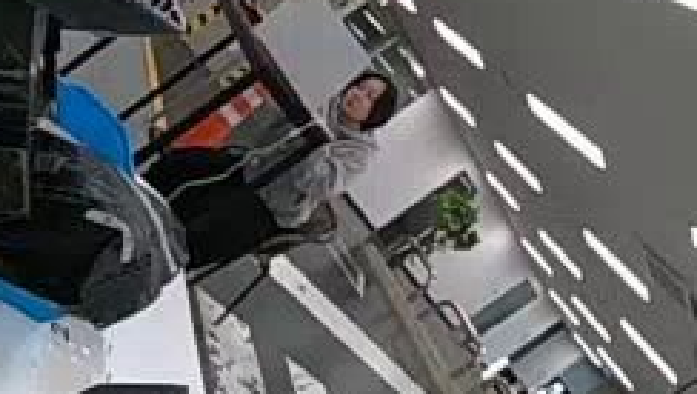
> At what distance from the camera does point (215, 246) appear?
230.9 cm.
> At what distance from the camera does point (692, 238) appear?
456.4 cm.
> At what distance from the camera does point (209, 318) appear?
288.3 cm.
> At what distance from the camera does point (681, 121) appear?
375.1 cm.
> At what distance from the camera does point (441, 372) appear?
742.0 cm.
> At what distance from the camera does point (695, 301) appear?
544.9 cm.
